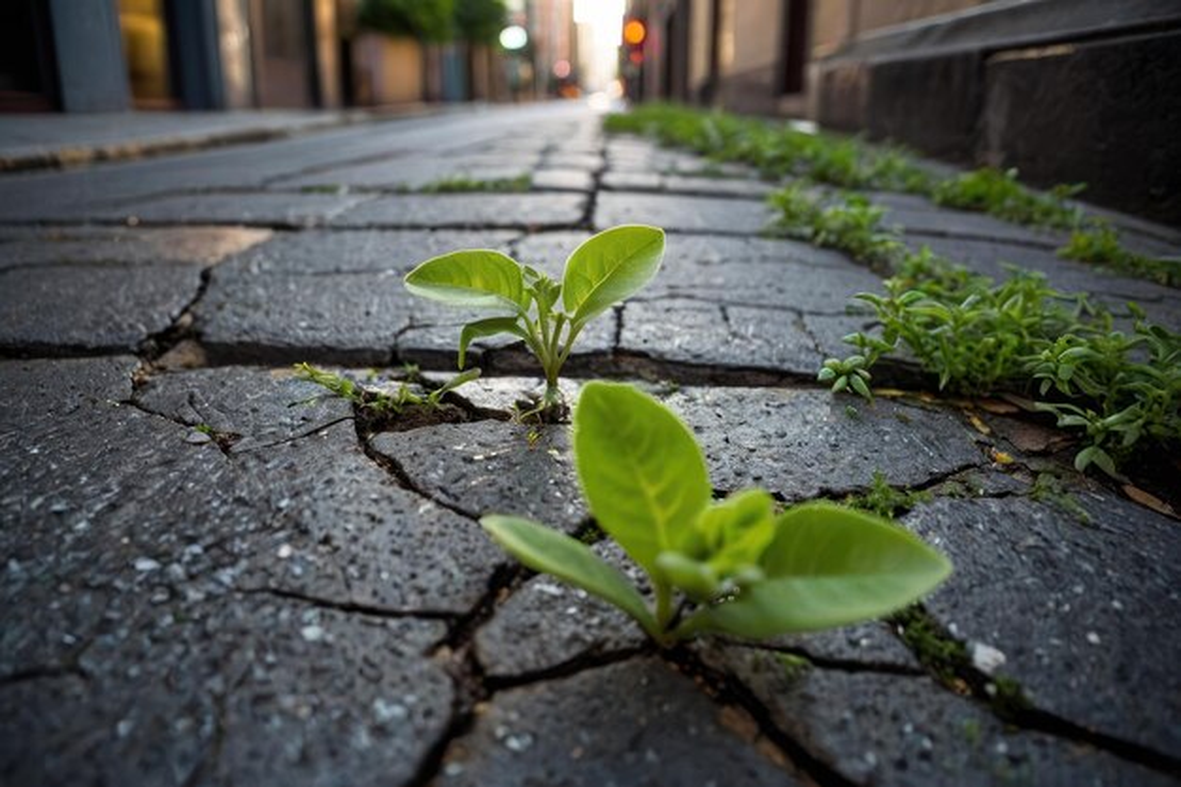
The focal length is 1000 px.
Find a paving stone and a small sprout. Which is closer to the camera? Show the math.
Paving stone: at (817, 442), depth ≈ 29.6 cm
Small sprout: at (712, 536), depth ≈ 19.2 cm
Compare the depths: 19.2 < 29.6
Closer: small sprout
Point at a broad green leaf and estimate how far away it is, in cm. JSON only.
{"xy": [831, 574], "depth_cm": 19.3}
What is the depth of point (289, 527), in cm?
24.1
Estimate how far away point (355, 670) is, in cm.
19.9
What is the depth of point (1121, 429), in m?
0.28
